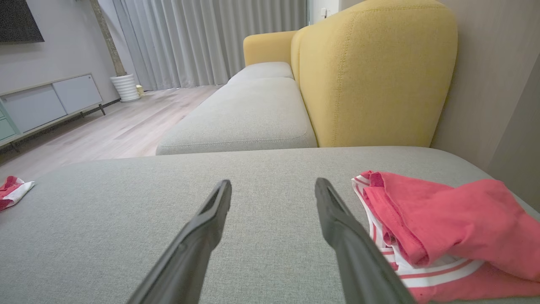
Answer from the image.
The distance separating point (185, 244) and the low cabinet seen at (51, 101) is roughly 289.6 centimetres.
The z-distance from the camera to the low cabinet seen at (51, 101) is 192.9 centimetres.
In the depth comparison of point (146, 129) and point (371, 179), the closer one is point (371, 179).
From the viewpoint of this photo, point (375, 222) is 26.7 centimetres away.
Measured from the camera, point (375, 165) is 40.6 centimetres away.
